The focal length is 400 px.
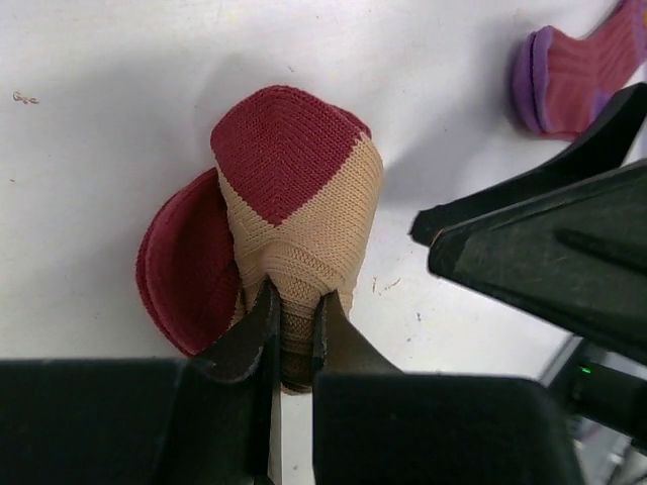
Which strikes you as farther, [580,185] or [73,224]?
[73,224]

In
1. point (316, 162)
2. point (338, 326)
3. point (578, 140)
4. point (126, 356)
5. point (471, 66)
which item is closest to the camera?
point (338, 326)

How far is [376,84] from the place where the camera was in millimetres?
203

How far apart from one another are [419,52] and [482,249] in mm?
153

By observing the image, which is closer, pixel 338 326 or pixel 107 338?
pixel 338 326

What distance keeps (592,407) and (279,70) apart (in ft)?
1.557

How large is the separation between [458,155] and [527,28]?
0.398ft

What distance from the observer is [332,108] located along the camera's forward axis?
4.80 inches

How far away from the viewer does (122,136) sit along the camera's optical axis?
5.30 inches

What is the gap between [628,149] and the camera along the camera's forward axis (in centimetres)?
17.5

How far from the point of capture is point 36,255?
0.409 ft

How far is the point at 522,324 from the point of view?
0.358m

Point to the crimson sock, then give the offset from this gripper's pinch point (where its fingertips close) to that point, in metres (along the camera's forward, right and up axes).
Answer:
(581, 66), offset (0.172, 0.220, 0.165)

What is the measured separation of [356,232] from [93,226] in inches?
3.50

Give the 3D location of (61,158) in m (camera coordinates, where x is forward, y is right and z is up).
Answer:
(0.125, -0.083, 0.028)

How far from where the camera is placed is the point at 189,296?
0.143 m

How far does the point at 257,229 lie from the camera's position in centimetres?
13.1

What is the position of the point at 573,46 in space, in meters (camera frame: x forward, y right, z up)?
(0.306, 0.197, 0.155)
